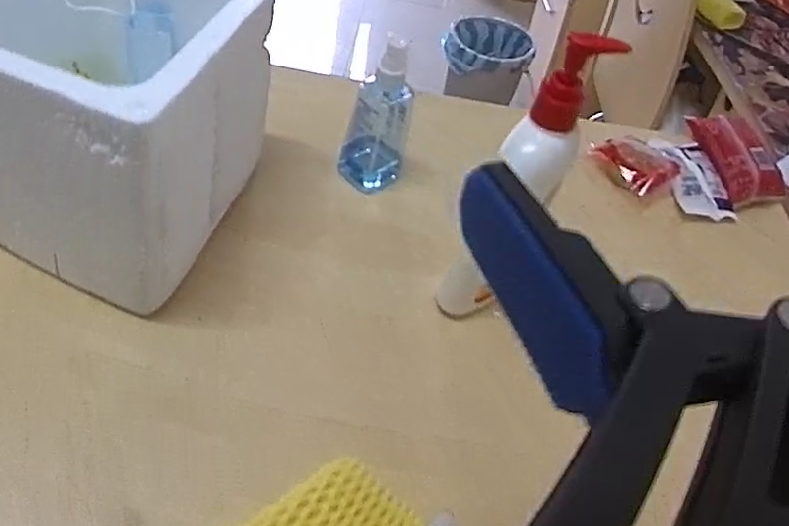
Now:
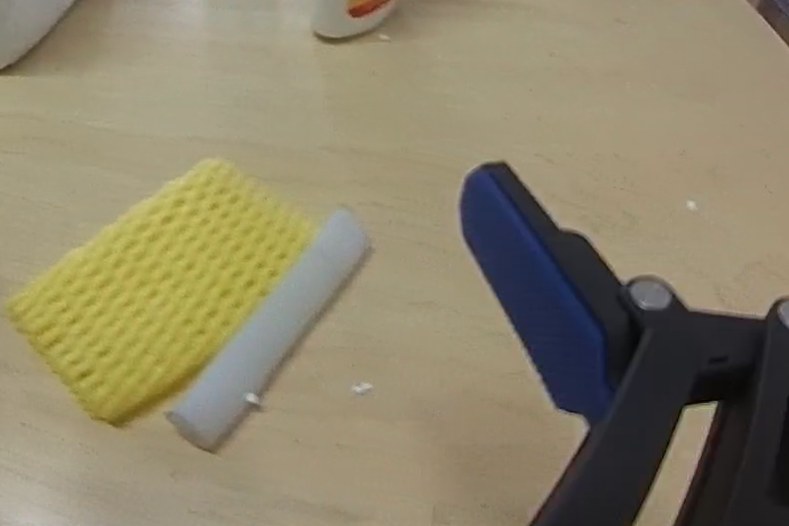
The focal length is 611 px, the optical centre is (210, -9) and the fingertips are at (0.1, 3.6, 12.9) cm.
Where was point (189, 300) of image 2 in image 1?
out of view
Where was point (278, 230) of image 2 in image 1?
[397, 525]
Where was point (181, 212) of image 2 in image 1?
[323, 508]
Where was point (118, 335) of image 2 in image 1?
out of view
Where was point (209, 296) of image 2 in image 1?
out of view
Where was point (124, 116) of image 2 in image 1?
[266, 388]
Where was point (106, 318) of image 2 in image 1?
out of view
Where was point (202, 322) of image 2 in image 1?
out of view
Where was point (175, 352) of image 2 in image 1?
out of view
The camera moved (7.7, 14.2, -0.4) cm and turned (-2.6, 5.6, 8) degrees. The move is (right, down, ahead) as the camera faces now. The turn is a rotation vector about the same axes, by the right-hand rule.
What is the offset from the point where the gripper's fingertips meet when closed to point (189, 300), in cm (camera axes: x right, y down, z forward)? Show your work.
Match in image 1: out of view, so can't triangulate
Depth ≈ 19.2 cm
Right of the camera ≈ -0.7 cm
Down from the camera ≈ 10.7 cm
From the fingertips = (right, down, depth) - fingertips = (-0.7, 10.7, 19.2) - (0.1, 3.6, 12.9) = (-0.8, 7.1, 6.3) cm
Would closing now pinch that exact spot? no
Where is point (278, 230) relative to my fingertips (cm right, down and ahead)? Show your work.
Match in image 1: (397, 525)
Lens distortion: too large to triangulate
Depth ≈ 21.9 cm
Right of the camera ≈ 2.6 cm
Down from the camera ≈ 9.1 cm
From the fingertips = (right, down, depth) - fingertips = (2.6, 9.1, 21.9) - (0.1, 3.6, 12.9) = (2.5, 5.5, 9.0) cm
Would closing now pinch that exact spot? no
